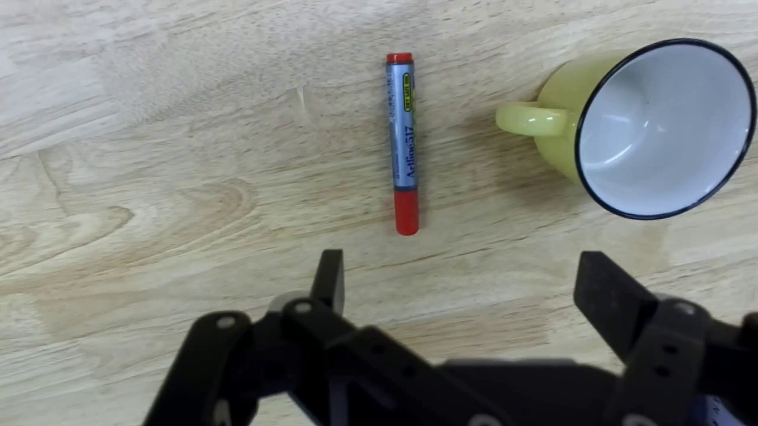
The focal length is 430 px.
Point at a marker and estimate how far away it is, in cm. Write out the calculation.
Position in the image: (401, 87)
Edges: (398, 53), (409, 235)
Size in pixels = √((409 - 398)² + (235 - 53)²) = 182 px
True size ≈ 12.8 cm
Distance from the camera = focal length × true size / size in pixels = 430 × 12.8 / 182 = 30.2 cm
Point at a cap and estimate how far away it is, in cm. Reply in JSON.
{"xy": [406, 197], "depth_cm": 31.2}
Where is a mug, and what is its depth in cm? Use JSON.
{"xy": [638, 120], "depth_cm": 30.6}
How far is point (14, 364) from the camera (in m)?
0.376
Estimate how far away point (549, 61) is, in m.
0.300
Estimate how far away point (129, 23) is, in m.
0.286
